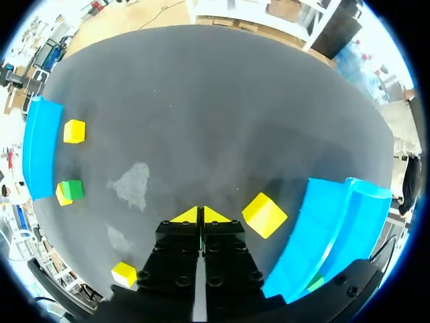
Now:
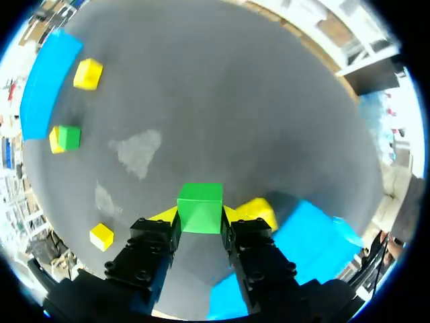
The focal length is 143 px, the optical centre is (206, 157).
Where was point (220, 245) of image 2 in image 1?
hidden
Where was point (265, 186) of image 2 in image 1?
[261, 179]
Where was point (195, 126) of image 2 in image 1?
[173, 146]
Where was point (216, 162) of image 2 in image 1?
[204, 172]
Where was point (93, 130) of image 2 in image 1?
[91, 178]
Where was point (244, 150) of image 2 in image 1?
[225, 151]
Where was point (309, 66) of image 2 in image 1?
[260, 49]
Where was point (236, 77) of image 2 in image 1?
[195, 88]
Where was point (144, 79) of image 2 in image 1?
[120, 120]
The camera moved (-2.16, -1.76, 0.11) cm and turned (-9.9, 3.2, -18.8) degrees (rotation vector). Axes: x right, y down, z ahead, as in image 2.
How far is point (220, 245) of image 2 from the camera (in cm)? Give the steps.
In image 1: hidden, so can't triangulate
Depth by eye ≈ 15.8 cm
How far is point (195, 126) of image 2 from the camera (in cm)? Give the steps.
In image 1: (173, 146)
Lens distortion: small
Corrected for the turn = (173, 146) rotated by (9.9, -3.2, 18.8) degrees = (173, 109)
Shift in x = 173 - 195 = -22 px
Pixels from centre = 173 - 206 = -33 px
Depth = (focal length × move right - pixels from centre × move ahead) / shift = (143 × (-2.16) - (-33) × 0.11) / (-22) = (-308.88 - (-3.63)) / (-22) = -305.25 / (-22) = 13.9 cm
